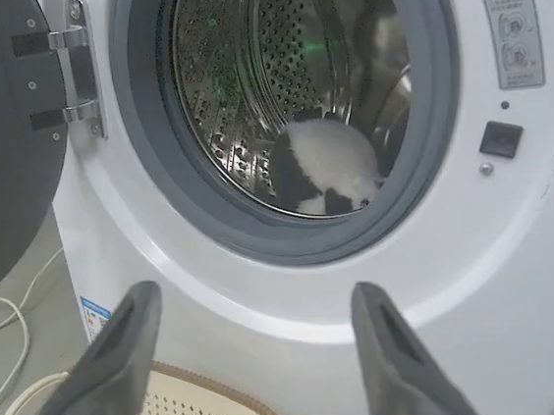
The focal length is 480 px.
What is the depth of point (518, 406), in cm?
39.0
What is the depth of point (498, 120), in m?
0.316
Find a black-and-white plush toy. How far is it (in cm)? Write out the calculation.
Location: (325, 171)
Opposite edges: (269, 166), (377, 166)
Apparent span = 377 - 269 = 108 px
Physical span ≈ 14.7 cm
Distance from the camera = focal length * physical span / apparent span = 480 * 14.7 / 108 = 65.3 cm
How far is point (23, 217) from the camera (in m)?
0.522
